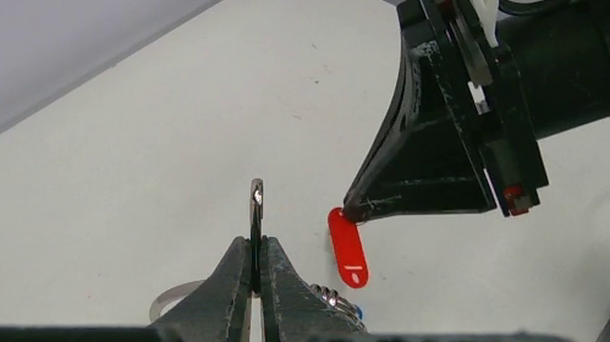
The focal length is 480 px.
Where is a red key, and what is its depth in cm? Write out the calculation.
Pixel: (347, 244)
Edges: (337, 207), (358, 288)
Span in pixels = √((358 − 337)² + (288 − 207)²) = 84 px
Physical span ≈ 4.9 cm
Depth = focal length × physical span / span in pixels = 480 × 4.9 / 84 = 28.0 cm
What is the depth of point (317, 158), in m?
0.608
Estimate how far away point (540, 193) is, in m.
0.556
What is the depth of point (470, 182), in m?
0.238
